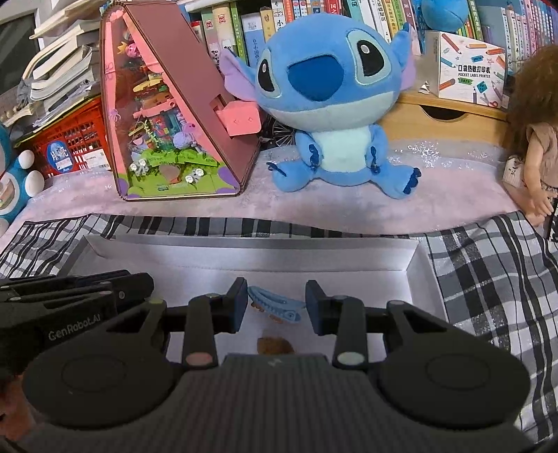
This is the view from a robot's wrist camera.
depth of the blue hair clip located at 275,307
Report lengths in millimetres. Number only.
161
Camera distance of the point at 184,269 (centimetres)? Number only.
19.9
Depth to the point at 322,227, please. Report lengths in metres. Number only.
0.240
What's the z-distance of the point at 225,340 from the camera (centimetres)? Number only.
15.4
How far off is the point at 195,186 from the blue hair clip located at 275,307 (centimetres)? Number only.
18.8
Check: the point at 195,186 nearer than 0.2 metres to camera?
no
